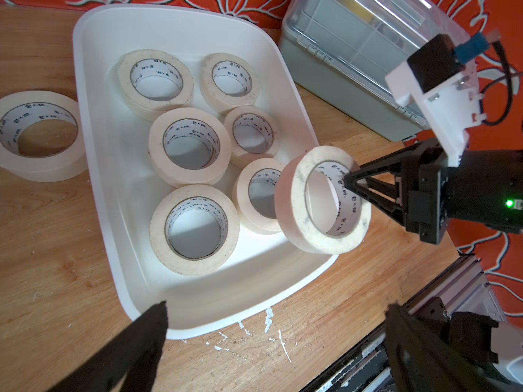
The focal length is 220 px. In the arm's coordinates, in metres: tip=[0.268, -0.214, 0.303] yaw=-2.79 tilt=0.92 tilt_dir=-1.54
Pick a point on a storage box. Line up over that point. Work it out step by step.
Storage box: pixel (109, 169)
Going straight down, the gripper lands at: (204, 293)
Offset right in the picture ≈ -0.140 m
Offset up in the picture ≈ 0.139 m
Picture right, in the arm's axes = (cos(yaw), sin(yaw)) = (cos(-2.79), sin(-2.79)) = (-0.939, -0.344)
Picture up, in the arm's axes = (-sin(yaw), cos(yaw)) = (0.344, -0.939)
Move = offset right × picture right + offset up × picture up = -0.140 × (-0.939, -0.344) + 0.139 × (0.344, -0.939) = (0.179, -0.082) m
New position = tip + move = (0.268, -0.214) + (0.179, -0.082) = (0.447, -0.296) m
Length of the move = √(0.179² + (-0.082)²) = 0.197 m
Lined up already (within 0.02 m)? 0.197 ≥ 0.02, so no
